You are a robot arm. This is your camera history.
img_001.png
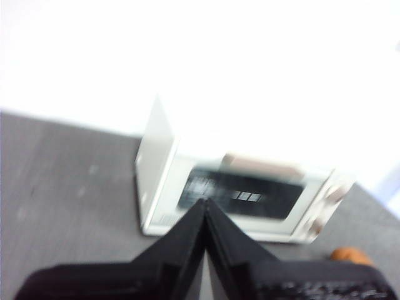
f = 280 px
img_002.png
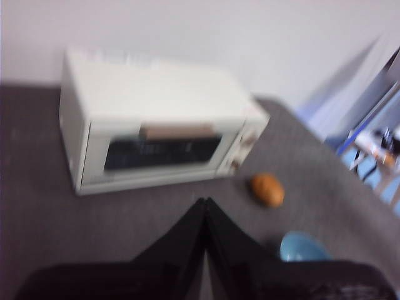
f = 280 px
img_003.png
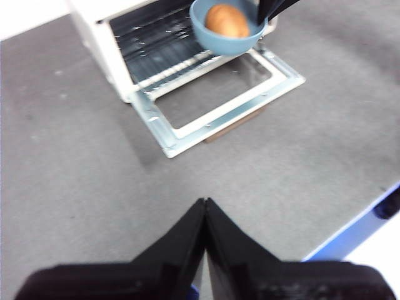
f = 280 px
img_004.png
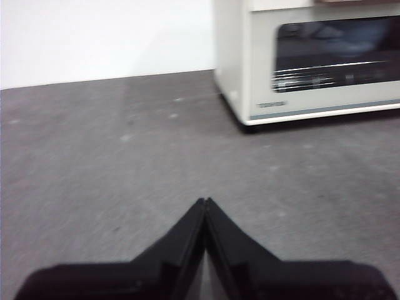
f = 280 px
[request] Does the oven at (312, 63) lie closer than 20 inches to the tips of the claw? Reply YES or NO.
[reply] YES
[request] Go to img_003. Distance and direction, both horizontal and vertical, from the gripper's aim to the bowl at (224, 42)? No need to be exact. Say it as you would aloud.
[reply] One inch to the right, then three inches up
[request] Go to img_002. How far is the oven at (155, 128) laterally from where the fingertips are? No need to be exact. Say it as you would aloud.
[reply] Three inches to the left
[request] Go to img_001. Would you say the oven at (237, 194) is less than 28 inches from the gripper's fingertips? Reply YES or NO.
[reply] YES
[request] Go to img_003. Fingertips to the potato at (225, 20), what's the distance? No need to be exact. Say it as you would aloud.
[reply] Fifteen inches
